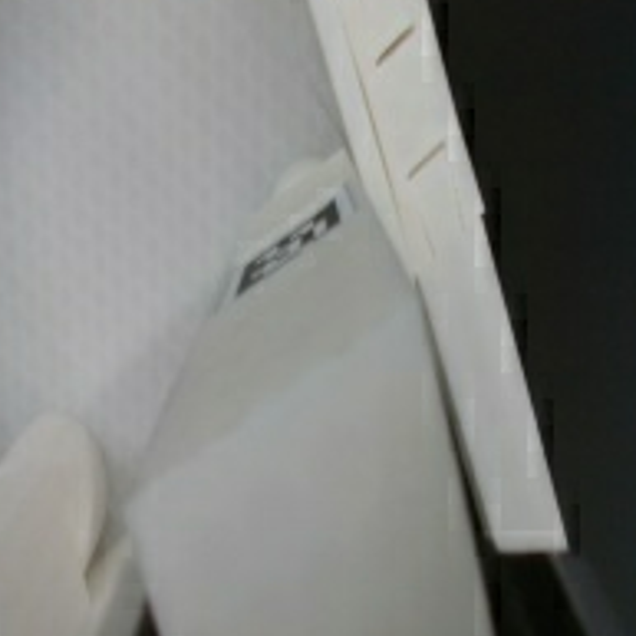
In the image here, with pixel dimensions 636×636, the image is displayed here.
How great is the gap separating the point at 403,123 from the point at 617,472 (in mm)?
117

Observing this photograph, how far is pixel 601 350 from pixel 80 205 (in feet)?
0.589

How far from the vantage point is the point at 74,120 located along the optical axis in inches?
6.52

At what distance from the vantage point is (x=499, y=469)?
158 mm

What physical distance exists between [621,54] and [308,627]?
0.169m

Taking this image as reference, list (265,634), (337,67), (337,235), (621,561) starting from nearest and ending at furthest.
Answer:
(265,634) → (337,235) → (337,67) → (621,561)

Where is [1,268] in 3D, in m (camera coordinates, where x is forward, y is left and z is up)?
(0.171, 0.103, 0.009)

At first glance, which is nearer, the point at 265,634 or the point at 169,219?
the point at 265,634

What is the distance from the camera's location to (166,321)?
176 mm

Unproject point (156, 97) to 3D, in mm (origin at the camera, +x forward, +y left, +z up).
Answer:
(165, 51, 39)

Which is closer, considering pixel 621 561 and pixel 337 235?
pixel 337 235

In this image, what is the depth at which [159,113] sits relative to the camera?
0.545 feet

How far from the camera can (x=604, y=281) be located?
0.180 meters

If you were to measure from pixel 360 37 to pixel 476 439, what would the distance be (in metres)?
0.075

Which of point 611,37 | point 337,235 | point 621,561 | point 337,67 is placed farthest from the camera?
point 621,561

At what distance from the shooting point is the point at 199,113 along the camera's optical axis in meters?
0.166

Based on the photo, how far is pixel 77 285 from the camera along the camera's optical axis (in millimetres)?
173

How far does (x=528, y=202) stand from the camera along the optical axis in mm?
176

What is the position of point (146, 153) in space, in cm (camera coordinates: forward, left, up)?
(16.8, 5.5, 3.0)

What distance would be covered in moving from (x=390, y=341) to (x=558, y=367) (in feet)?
0.524

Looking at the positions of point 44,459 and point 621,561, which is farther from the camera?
point 621,561

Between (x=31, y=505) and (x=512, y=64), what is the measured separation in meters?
0.162

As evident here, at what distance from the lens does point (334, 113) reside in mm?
167
